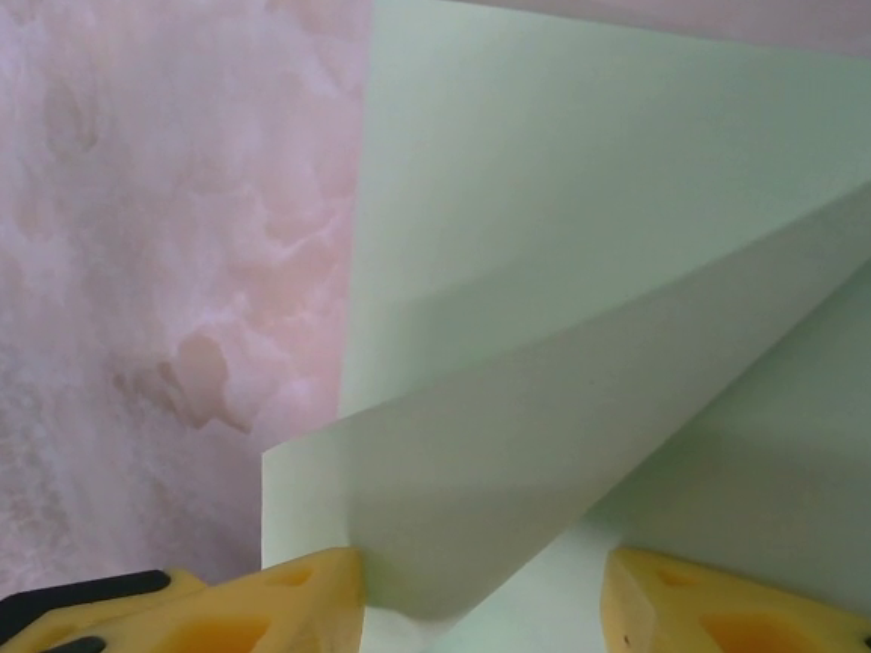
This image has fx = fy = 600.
**Question:** Check the distance from my fingertips to the slim pale green paper plane at (609,210). Reply in plain English.
**Answer:** Distance from the fingertips to the slim pale green paper plane at (609,210): 6 centimeters.

